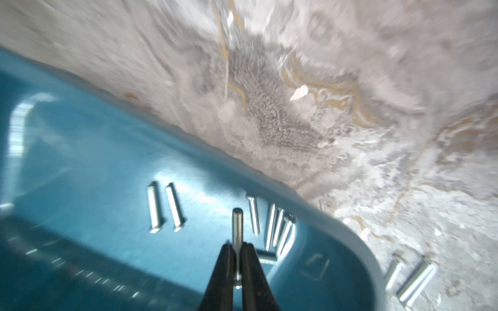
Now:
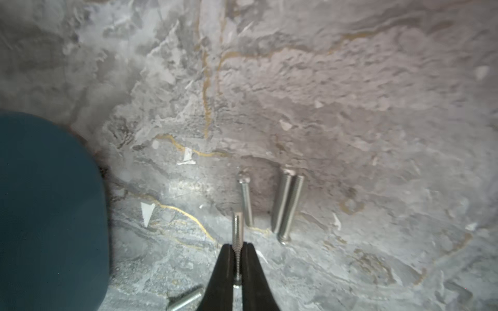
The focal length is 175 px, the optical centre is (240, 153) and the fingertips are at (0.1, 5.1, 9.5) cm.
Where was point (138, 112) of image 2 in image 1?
[346, 197]
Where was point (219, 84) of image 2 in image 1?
[410, 197]
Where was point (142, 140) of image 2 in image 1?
[338, 215]
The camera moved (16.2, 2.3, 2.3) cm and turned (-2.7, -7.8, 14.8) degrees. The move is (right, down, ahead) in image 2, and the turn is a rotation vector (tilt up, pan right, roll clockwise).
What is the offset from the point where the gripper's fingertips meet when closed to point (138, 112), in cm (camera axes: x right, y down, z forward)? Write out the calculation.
Match in image 1: (346, 197)
Lens distortion: small
With the camera's turn undone = (346, 197) rotated by (2.7, 7.8, -14.8) degrees = (388, 158)
Disparity in x = 388 - 138 = 250 px
Pixels from centre = 388 - 240 = 148 px
Depth = (focal length · move right - pixels from centre · move ahead) / disparity = (175 · 16.2 - 148 · 2.3) / 250 = (2835 - 340.4) / 250 = 2494.6 / 250 = 10.0 cm
Right of the camera = (x - centre x) · depth / focal length = (138 - 240) · 10.0 / 175 = -5.8 cm
Down from the camera = (y - centre y) · depth / focal length = (112 - 153) · 10.0 / 175 = -2.3 cm
Offset = (right, down, depth) - fingertips = (-5.8, -2.3, 10.0) - (0.1, 5.1, 9.5) = (-5.9, -7.4, 0.5) cm
Is that point where the fingertips would close? no
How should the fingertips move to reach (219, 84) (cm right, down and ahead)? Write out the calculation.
Match in image 1: (410, 197)
Lens distortion: small
With the camera's turn undone = (410, 197) rotated by (2.7, 7.8, -14.8) degrees = (468, 140)
Disparity in x = 468 - 219 = 249 px
Pixels from centre = 468 - 240 = 228 px
Depth = (focal length · move right - pixels from centre · move ahead) / disparity = (175 · 16.2 - 228 · 2.3) / 249 = (2835 - 524.4) / 249 = 2310.6 / 249 = 9.3 cm
Right of the camera ≈ -1.1 cm
Down from the camera ≈ -3.5 cm
Offset = (right, down, depth) - fingertips = (-1.1, -3.5, 9.3) - (0.1, 5.1, 9.5) = (-1.2, -8.6, -0.2) cm
Is that point where the fingertips would close? no
